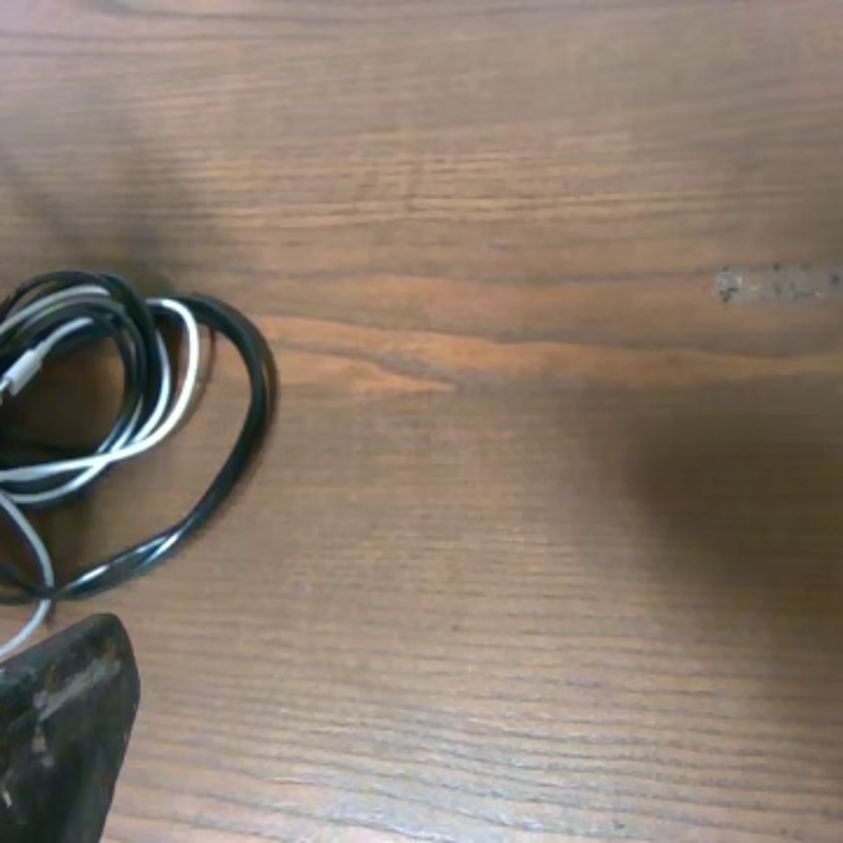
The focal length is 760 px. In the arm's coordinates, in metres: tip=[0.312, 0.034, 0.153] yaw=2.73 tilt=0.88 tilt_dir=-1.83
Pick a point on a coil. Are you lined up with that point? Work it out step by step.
Coil: pixel (108, 446)
Where the gripper would land if lowered straight down: (592, 744)
Gap right in the image: about -0.184 m
Gap up in the image: about 0.106 m
Image right, in the arm's axes = (cos(yaw), sin(yaw)) = (cos(2.73), sin(2.73)) = (-0.916, 0.400)
Image up, in the arm's axes = (-sin(yaw), cos(yaw)) = (-0.400, -0.916)
Move = gap right * image right + gap up * image up = -0.184 * (-0.916, 0.400) + 0.106 * (-0.400, -0.916) = (0.126, -0.171) m
New position = tip + move = (0.312, 0.034) + (0.126, -0.171) = (0.438, -0.137) m
Distance to move = sqrt(0.126^2 + (-0.171)^2) = 0.212 m
Lined up (within 0.02 m)? 0.212 >= 0.02, so no
